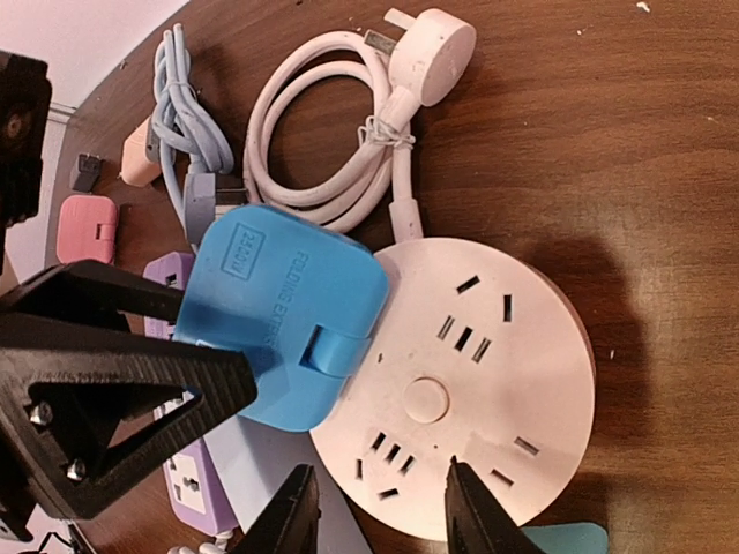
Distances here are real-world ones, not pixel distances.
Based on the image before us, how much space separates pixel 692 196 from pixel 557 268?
56 millimetres

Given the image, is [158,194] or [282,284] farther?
[158,194]

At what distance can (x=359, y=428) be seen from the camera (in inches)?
4.96

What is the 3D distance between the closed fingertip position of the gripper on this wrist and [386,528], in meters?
0.082

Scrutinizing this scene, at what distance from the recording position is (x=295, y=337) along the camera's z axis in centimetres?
11.6

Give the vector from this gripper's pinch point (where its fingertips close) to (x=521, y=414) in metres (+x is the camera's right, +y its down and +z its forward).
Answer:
(0.039, -0.016, 0.007)

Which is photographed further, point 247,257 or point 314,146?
point 314,146

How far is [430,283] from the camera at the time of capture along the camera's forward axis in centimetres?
11.7

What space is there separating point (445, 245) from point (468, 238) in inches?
1.15

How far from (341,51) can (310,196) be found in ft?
0.273

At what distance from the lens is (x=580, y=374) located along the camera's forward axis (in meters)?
0.092

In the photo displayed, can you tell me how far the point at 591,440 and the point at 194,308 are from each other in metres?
0.138

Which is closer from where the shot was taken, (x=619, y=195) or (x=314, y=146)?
(x=619, y=195)

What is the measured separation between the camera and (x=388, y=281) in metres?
0.124

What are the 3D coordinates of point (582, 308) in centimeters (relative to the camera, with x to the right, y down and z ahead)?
(6.9, 1.1, 11.8)

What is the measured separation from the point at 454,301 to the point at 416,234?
0.037m

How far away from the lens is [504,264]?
10.6 centimetres

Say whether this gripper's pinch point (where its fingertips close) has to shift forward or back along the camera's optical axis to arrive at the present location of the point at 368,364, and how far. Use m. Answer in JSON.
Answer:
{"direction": "forward", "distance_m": 0.034}

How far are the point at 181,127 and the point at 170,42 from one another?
96mm

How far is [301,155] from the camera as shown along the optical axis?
18.8 centimetres

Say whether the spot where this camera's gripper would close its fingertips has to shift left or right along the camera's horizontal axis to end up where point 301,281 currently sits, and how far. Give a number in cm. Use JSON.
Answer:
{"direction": "left", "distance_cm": 2.3}

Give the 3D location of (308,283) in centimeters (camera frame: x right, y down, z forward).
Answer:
(-1.9, 0.3, 11.4)

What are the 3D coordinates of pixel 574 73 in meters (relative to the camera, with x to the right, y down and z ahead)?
(0.075, -0.076, 0.122)

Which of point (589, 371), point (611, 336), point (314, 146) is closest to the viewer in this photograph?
point (589, 371)

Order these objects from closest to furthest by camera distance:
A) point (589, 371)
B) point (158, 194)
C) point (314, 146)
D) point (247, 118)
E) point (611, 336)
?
1. point (589, 371)
2. point (611, 336)
3. point (314, 146)
4. point (247, 118)
5. point (158, 194)

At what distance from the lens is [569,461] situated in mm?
90

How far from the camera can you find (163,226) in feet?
0.843
